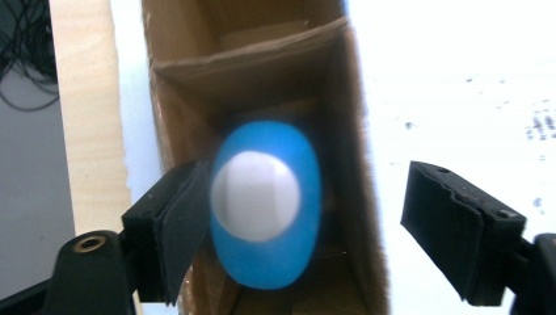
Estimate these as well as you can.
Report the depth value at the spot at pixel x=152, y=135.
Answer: 319 millimetres
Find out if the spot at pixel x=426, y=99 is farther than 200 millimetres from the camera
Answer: Yes
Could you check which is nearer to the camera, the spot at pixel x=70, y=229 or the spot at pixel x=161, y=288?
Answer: The spot at pixel x=161, y=288
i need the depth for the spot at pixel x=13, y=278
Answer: 1029 millimetres
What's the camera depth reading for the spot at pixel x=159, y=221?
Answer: 66 millimetres
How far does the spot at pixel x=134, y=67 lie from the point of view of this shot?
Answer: 326 millimetres
